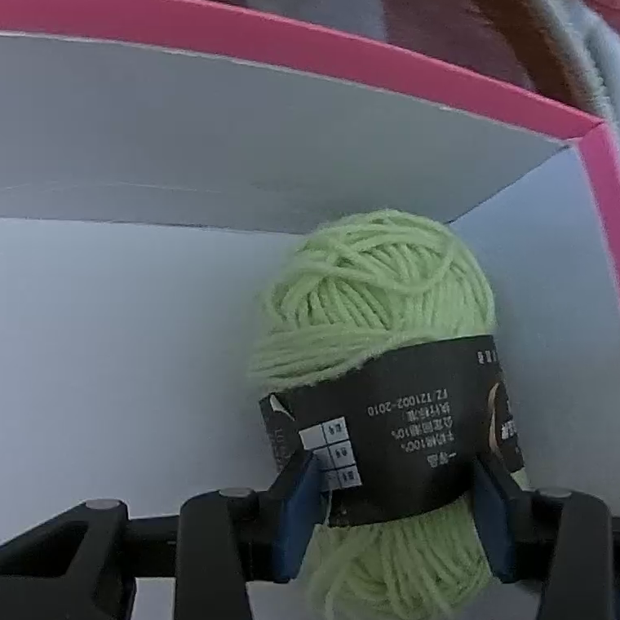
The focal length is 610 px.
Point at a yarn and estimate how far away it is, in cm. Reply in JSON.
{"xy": [377, 282], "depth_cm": 14.6}
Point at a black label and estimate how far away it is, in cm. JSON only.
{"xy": [395, 433], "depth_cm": 13.7}
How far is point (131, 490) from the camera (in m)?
0.17
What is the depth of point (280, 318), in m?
0.15
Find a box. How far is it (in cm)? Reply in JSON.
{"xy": [19, 209], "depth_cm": 16.8}
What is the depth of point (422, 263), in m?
0.15
